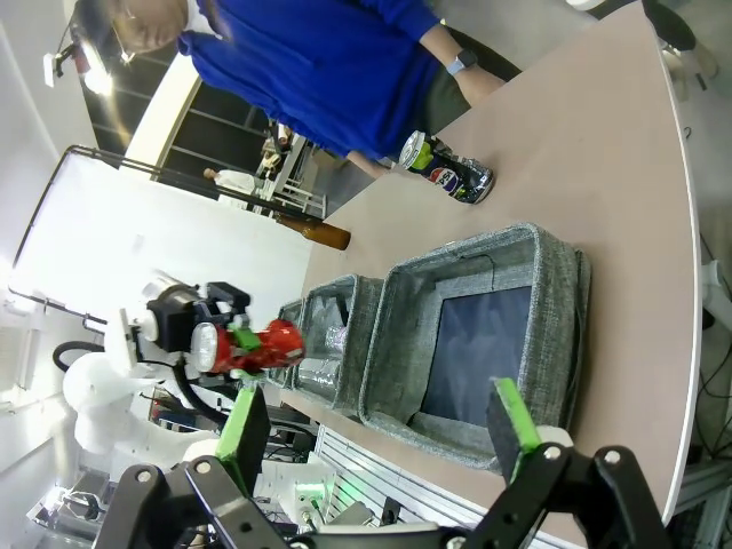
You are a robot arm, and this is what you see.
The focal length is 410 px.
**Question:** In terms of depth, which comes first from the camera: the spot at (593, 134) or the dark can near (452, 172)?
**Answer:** spot at (593, 134)

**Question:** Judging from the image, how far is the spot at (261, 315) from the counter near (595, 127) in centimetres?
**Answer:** 204.4

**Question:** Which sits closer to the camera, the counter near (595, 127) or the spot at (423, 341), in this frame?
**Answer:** counter near (595, 127)

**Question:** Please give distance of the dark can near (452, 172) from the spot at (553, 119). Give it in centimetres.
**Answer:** 15.5

